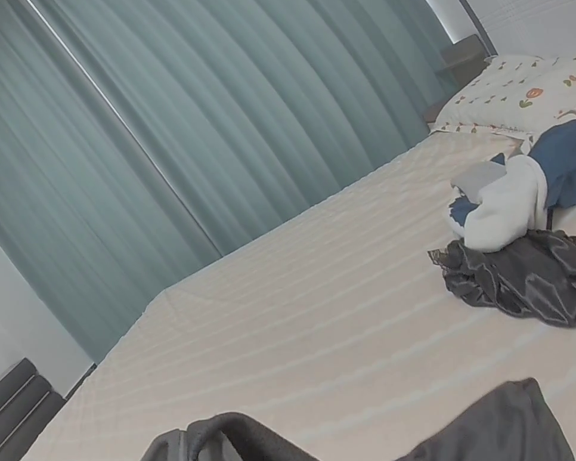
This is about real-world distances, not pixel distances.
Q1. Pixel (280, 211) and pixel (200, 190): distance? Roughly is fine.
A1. around 0.5 m

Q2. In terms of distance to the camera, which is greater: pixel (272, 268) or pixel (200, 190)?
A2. pixel (200, 190)

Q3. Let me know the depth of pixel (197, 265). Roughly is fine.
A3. around 1.9 m

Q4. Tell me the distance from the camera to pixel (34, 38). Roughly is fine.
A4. around 1.4 m

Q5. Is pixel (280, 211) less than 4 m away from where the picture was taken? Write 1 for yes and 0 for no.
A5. 1

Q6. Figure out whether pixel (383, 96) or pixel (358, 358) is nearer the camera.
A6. pixel (358, 358)

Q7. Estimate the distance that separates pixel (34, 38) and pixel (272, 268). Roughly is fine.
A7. around 2.1 m

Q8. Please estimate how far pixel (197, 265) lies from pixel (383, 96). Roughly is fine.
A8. around 1.4 m

